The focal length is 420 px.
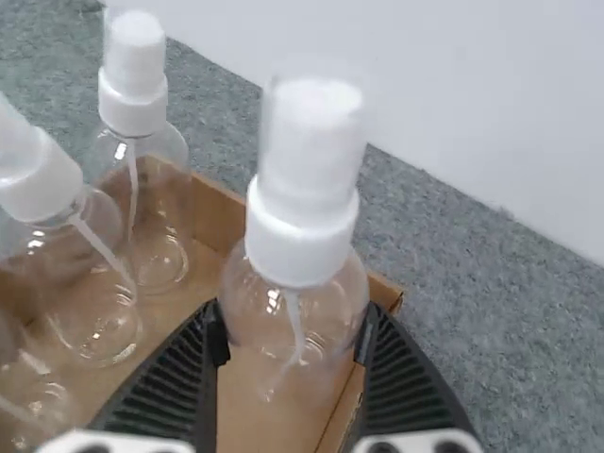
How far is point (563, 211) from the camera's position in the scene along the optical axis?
12.39 inches

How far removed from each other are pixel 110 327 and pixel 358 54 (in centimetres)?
24.0

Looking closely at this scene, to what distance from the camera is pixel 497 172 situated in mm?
318

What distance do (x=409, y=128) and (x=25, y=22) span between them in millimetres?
324

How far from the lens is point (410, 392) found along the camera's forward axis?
91 mm

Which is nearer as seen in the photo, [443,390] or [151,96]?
[443,390]

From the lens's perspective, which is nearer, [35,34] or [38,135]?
[38,135]

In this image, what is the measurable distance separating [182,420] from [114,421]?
12 mm

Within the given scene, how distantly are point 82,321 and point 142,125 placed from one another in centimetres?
11.7

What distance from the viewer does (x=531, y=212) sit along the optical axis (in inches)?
12.80

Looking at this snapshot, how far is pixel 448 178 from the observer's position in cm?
33.9

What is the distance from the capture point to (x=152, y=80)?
14.1 cm

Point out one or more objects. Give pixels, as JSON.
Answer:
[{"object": "bottle", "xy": [294, 293]}]

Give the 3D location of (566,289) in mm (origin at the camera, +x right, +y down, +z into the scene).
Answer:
(180, 44, 302)

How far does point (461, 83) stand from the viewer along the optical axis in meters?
0.289

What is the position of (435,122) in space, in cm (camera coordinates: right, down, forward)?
(9.2, -7.8, 31.5)

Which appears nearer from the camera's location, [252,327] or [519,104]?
[252,327]

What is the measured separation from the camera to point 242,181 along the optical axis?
295mm
